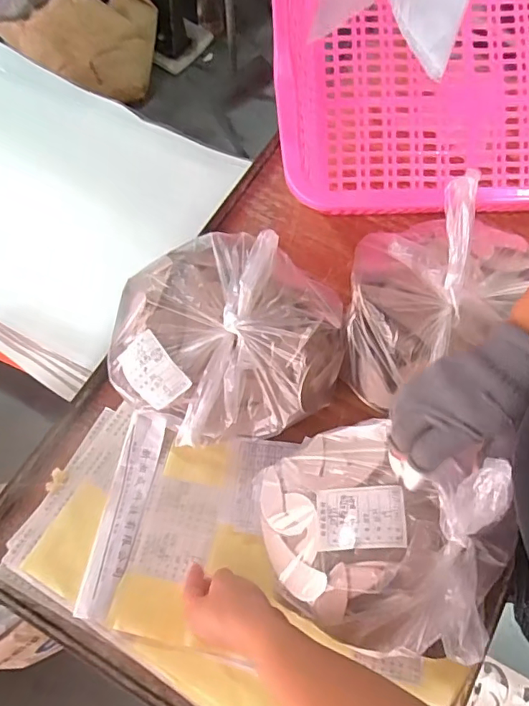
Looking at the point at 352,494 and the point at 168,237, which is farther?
the point at 168,237

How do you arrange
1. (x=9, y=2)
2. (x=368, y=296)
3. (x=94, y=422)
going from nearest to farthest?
1. (x=368, y=296)
2. (x=94, y=422)
3. (x=9, y=2)

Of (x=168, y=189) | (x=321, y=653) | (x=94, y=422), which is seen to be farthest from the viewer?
(x=168, y=189)

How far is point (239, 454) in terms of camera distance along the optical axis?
537 mm

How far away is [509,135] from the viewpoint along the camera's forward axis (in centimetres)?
66.7

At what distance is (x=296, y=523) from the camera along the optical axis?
409mm

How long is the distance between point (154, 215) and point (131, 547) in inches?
35.33

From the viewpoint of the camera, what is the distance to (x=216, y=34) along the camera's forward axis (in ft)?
5.78

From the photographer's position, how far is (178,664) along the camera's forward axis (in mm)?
467

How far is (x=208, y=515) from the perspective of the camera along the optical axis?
51.7 cm

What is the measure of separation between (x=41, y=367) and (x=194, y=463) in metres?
0.63

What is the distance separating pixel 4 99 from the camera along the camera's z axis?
1269 mm

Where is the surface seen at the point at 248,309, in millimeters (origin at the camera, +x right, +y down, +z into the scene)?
(-15, -41, 496)

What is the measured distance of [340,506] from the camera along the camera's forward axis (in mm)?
397

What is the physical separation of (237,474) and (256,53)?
5.143ft

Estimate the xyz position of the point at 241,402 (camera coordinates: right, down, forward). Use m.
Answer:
(-0.023, 0.053, 0.532)

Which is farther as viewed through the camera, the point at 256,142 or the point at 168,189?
the point at 256,142

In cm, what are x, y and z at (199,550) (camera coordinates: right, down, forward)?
(-6.5, 20.0, 50.5)

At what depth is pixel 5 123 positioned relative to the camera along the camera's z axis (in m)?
1.26

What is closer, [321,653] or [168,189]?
[321,653]

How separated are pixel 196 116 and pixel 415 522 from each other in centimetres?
156.3

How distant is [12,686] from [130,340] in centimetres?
102.4

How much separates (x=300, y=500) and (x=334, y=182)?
1.455ft
